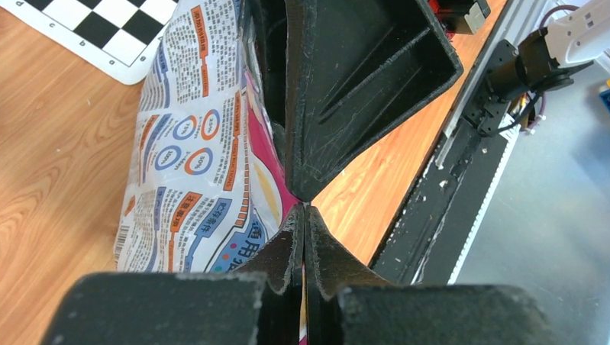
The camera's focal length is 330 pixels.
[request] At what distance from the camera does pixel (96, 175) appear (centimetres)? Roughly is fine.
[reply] approximately 38 centimetres
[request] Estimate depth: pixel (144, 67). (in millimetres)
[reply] approximately 411 millimetres
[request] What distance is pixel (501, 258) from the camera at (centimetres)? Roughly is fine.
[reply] approximately 53 centimetres
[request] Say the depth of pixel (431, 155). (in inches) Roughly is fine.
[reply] approximately 21 inches
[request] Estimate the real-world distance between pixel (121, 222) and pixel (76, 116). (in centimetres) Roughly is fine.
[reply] approximately 17 centimetres
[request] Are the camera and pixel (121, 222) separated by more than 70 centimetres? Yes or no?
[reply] no
